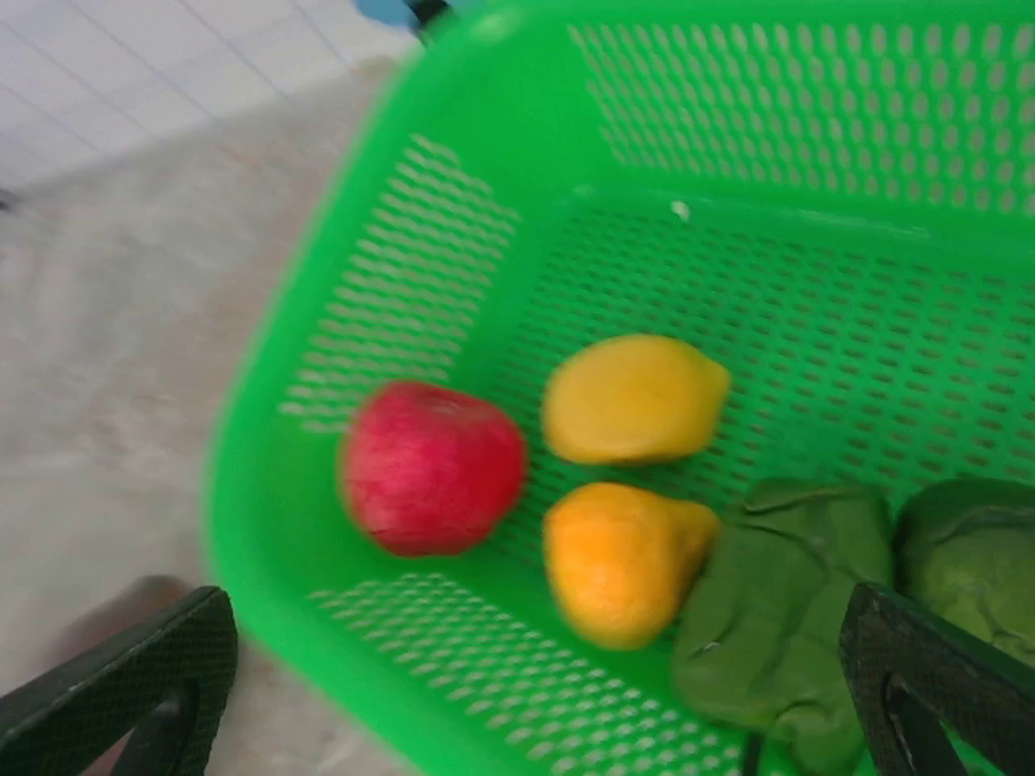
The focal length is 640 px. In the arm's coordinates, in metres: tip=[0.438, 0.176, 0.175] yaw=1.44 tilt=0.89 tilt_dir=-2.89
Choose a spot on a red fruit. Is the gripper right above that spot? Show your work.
Red fruit: pixel (432, 464)
Spot straight below the gripper: (687, 620)
Gap right in the picture ≈ -0.085 m
Gap up in the picture ≈ 0.052 m
Picture right, in the arm's axes = (cos(yaw), sin(yaw)) = (cos(1.44), sin(1.44)) = (0.130, 0.991)
Picture up, in the arm's axes = (-sin(yaw), cos(yaw)) = (-0.991, 0.130)
Move = gap right × picture right + gap up × picture up = -0.085 × (0.130, 0.991) + 0.052 × (-0.991, 0.130) = (-0.063, -0.077) m
Target = tip + move = (0.438, 0.176) + (-0.063, -0.077) = (0.375, 0.099) m
Distance to move = √((-0.063)² + (-0.077)²) = 0.099 m
Lined up (within 0.02 m)? 0.099 ≥ 0.02, so no
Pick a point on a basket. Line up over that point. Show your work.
Basket: pixel (778, 185)
Spot straight below the gripper: (687, 620)
Gap right in the picture ≈ 0.043 m
Gap up in the picture ≈ 0.163 m
Picture right, in the arm's axes = (cos(yaw), sin(yaw)) = (cos(1.44), sin(1.44)) = (0.130, 0.991)
Picture up, in the arm's axes = (-sin(yaw), cos(yaw)) = (-0.991, 0.130)
Move = gap right × picture right + gap up × picture up = 0.043 × (0.130, 0.991) + 0.163 × (-0.991, 0.130) = (-0.156, 0.064) m
Target = tip + move = (0.438, 0.176) + (-0.156, 0.064) = (0.282, 0.240) m
Distance to move = √((-0.156)² + 0.064²) = 0.169 m
Lined up before the move (within 0.02 m)? 0.169 ≥ 0.02, so no
